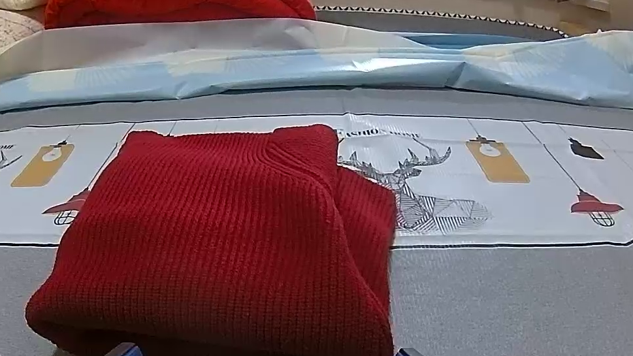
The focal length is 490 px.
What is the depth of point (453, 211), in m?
0.490
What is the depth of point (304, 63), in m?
0.840
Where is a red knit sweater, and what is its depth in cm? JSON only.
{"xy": [227, 240], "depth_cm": 33.3}
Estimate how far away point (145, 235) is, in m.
0.339
